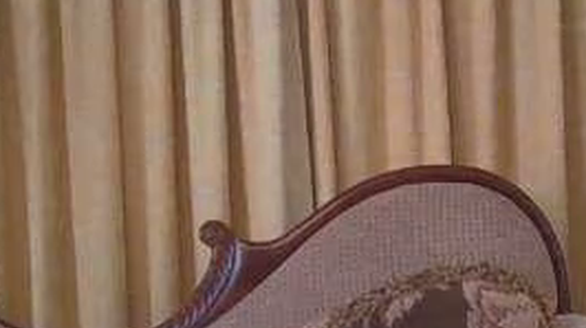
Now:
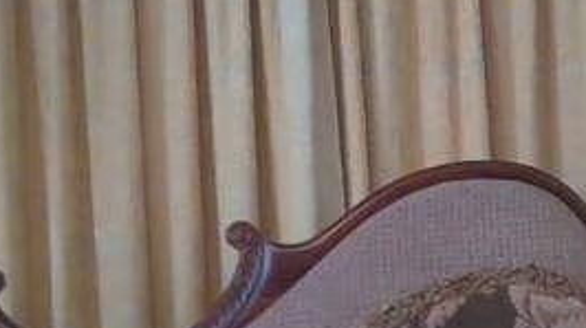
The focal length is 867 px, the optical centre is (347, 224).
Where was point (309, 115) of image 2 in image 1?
[280, 119]
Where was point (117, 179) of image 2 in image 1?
[96, 178]
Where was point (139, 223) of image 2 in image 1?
[117, 221]
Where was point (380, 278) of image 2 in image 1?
[344, 274]
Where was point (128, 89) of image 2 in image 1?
[107, 92]
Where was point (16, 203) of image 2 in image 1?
out of view
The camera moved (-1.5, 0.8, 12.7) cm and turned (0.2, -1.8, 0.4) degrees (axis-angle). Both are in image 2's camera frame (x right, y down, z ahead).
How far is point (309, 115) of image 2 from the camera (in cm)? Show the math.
Same point in image 1: (280, 119)
Lens distortion: small
With the camera's turn undone = (280, 119) rotated by (-0.2, 1.8, -0.4) degrees = (307, 123)
Disparity in y = 123 - 115 = 8 px, too small to triangulate
Depth ≈ 236.3 cm
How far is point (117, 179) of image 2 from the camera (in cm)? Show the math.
Same point in image 1: (96, 178)
Lens distortion: small
With the camera's turn undone = (96, 178) rotated by (-0.2, 1.8, -0.4) degrees = (125, 183)
Disparity in x = 125 - 117 = 8 px, too small to triangulate
Depth ≈ 238.7 cm
